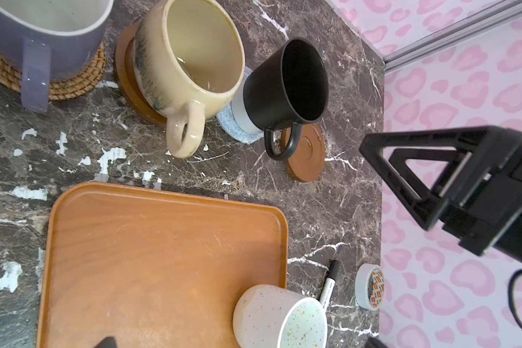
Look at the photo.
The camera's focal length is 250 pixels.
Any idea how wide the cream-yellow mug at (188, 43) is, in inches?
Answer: 4 inches.
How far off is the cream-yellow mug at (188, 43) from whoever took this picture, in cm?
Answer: 27 centimeters.
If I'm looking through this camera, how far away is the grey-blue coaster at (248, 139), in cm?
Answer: 37 centimeters.
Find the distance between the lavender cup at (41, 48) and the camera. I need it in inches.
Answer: 7 inches.
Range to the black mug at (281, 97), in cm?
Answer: 27 centimeters.
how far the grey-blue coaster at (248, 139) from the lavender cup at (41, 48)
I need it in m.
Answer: 0.25 meters.
